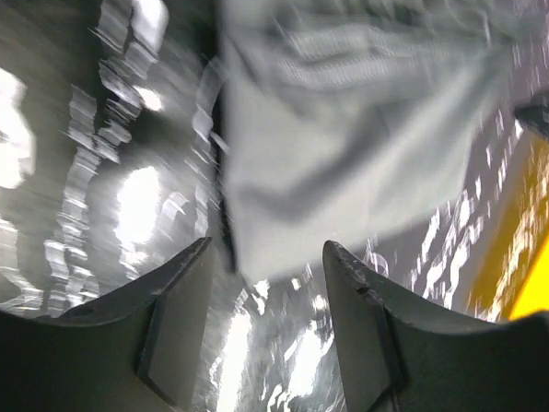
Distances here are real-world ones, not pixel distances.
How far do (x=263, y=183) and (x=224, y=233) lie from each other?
4.2cm

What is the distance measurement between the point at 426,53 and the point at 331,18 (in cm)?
9.2

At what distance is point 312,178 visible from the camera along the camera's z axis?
0.26 metres

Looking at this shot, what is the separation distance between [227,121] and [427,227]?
23.9 centimetres

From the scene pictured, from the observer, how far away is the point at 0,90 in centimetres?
15.2

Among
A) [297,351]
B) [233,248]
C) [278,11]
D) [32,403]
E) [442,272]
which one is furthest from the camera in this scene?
[442,272]

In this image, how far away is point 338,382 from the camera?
0.38m

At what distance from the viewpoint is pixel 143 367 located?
7.3 cm

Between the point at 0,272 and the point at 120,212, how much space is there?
64 mm

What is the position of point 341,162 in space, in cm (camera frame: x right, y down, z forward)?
(4.9, -3.2, 26.4)

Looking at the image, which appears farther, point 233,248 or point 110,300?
point 233,248

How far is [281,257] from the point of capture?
0.27 metres

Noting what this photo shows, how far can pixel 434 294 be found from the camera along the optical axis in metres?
0.41

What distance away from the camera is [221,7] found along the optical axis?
0.18m

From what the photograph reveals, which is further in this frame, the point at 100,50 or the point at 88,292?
the point at 88,292

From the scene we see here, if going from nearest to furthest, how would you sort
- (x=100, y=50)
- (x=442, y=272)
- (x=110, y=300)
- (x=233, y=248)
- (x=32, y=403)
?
(x=32, y=403)
(x=110, y=300)
(x=100, y=50)
(x=233, y=248)
(x=442, y=272)

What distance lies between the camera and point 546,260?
51.3 cm

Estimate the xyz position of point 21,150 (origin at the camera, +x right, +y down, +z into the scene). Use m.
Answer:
(-0.117, -0.026, 0.164)

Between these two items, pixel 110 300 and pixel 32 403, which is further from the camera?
pixel 110 300

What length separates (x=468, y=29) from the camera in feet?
0.91

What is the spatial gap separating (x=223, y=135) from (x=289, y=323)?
0.17m

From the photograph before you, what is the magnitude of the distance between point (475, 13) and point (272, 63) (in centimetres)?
18.3

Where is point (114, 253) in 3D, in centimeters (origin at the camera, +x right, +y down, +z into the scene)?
(-9.2, 2.7, 20.5)
